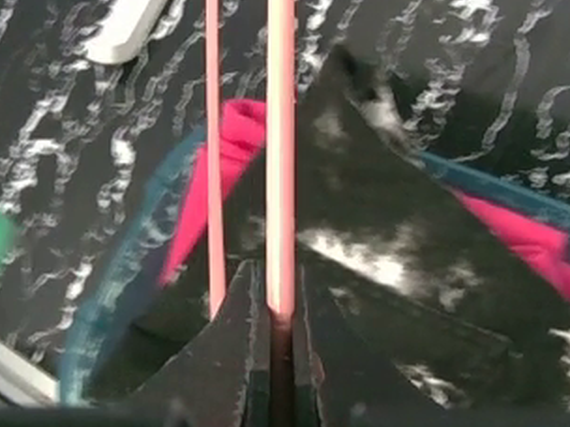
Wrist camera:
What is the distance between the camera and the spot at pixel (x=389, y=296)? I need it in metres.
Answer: ~0.370 m
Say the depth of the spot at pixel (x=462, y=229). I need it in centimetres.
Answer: ~36.4 cm
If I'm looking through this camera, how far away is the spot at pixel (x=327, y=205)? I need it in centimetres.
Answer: ~37.6 cm
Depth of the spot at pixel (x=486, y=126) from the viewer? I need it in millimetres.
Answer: ~499 mm
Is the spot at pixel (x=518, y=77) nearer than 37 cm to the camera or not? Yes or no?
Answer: no
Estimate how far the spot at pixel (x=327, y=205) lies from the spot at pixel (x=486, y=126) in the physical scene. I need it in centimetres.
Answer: ~17.8 cm
